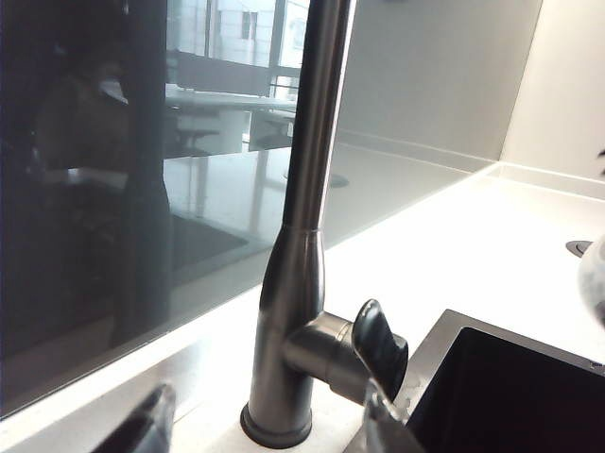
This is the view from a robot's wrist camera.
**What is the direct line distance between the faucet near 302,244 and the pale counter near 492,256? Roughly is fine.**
The real-world distance between the faucet near 302,244 and the pale counter near 492,256 is approximately 53 cm.

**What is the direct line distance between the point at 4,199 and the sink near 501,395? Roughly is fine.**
The real-world distance between the point at 4,199 and the sink near 501,395 is approximately 45 cm.

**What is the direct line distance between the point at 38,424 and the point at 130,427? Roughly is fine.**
The real-world distance between the point at 38,424 and the point at 130,427 is approximately 17 cm.

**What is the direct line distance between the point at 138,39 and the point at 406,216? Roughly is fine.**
The real-world distance between the point at 138,39 and the point at 406,216 is approximately 51 cm.

